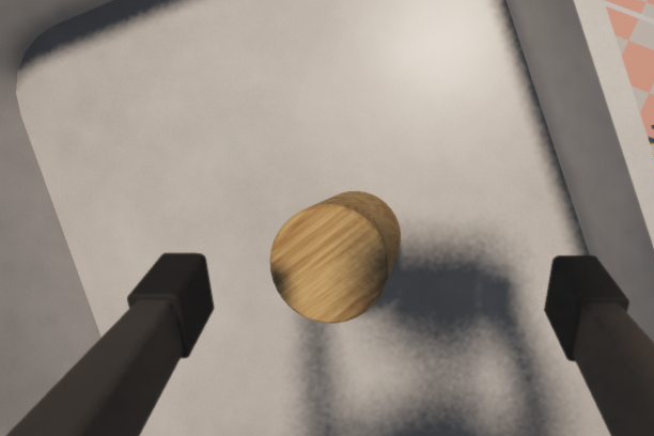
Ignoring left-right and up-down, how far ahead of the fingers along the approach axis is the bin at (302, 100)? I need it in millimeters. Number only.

127

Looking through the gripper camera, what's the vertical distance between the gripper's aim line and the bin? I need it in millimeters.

11 up

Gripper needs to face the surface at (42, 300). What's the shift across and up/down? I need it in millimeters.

152 to the left / 70 down

